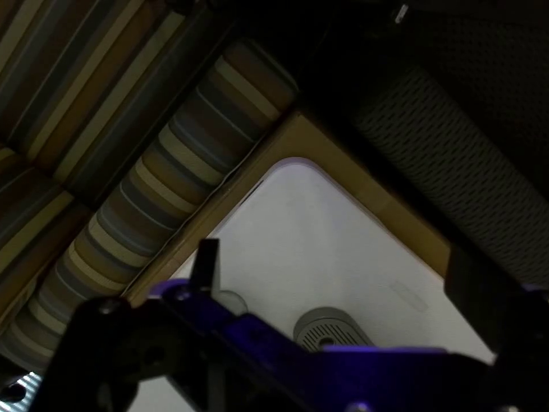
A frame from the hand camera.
From the viewpoint of this photo, point (137, 122) is 82.1 centimetres away.
Point (229, 360) and point (170, 252) sit about 62.3 centimetres from each other.
Point (73, 135) has a depth from the camera of 83.0 centimetres.
In the depth comparison of point (229, 360) and point (170, 252), the closer one is point (229, 360).
